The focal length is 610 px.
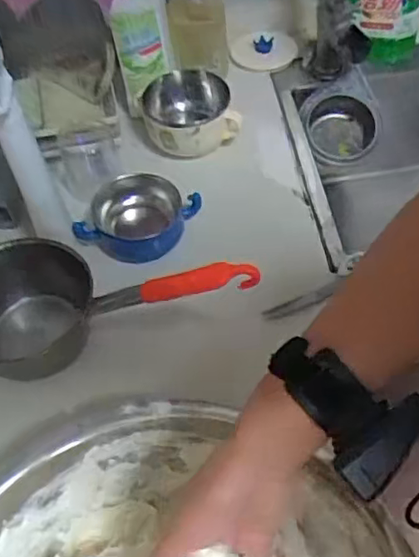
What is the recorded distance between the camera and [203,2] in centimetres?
88.3

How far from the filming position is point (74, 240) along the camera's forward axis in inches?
30.15

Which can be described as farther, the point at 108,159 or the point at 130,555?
the point at 108,159

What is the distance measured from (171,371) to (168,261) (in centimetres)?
15.7

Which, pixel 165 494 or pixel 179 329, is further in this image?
pixel 179 329

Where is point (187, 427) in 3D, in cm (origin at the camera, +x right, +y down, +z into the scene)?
(-1.9, 12.9, 52.3)

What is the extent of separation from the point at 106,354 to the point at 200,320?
11.3 centimetres

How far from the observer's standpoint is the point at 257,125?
3.339ft

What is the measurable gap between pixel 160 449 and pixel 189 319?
197mm

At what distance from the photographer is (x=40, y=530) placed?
1.737 ft

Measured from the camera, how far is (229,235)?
0.80 metres

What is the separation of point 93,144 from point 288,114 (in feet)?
1.07

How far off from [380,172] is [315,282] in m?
0.48

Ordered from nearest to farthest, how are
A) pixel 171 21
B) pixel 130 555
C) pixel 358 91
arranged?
1. pixel 130 555
2. pixel 171 21
3. pixel 358 91

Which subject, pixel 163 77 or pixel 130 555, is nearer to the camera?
pixel 130 555

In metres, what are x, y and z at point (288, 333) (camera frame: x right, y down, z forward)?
(0.092, 0.063, 0.698)

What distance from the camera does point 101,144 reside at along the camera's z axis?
82.9 cm

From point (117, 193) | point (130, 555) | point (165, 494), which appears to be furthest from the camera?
point (117, 193)

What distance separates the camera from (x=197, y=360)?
0.70 m

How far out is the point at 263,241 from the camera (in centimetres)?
79.6

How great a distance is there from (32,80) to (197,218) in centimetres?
34.1

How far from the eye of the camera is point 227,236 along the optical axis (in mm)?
796

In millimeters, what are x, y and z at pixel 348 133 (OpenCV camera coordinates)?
(231, -240, 1008)
